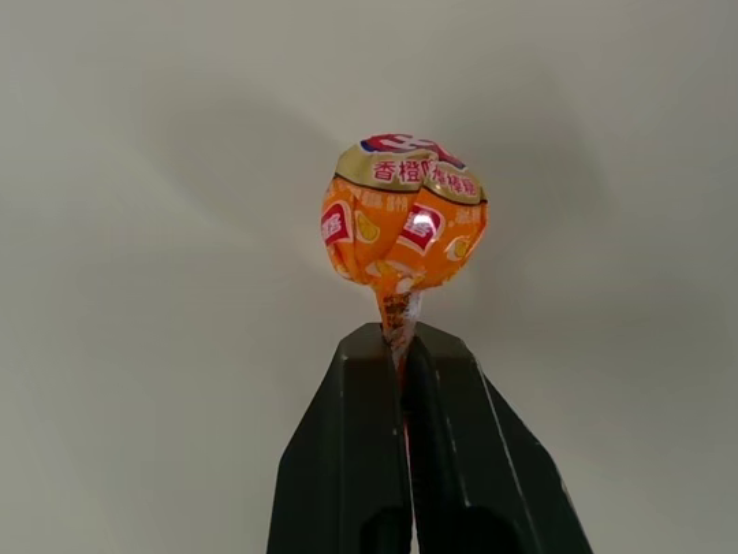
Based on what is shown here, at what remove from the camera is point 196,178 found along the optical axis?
0.117 metres

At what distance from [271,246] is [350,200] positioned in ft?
0.115

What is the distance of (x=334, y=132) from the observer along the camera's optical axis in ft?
0.379

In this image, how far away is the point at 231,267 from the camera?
116 millimetres

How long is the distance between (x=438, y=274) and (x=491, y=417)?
0.026 meters

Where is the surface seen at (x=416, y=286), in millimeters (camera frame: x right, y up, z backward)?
(8, -1, -87)

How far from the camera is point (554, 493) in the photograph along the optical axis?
0.061 metres

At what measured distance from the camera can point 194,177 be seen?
11.7 cm

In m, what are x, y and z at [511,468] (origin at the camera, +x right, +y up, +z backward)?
(0.017, -0.022, -0.062)

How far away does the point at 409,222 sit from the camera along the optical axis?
0.084 m

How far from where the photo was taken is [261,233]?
4.56 inches

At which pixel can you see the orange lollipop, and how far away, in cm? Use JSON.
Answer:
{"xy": [402, 230], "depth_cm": 8.4}

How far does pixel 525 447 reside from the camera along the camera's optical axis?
0.066 meters
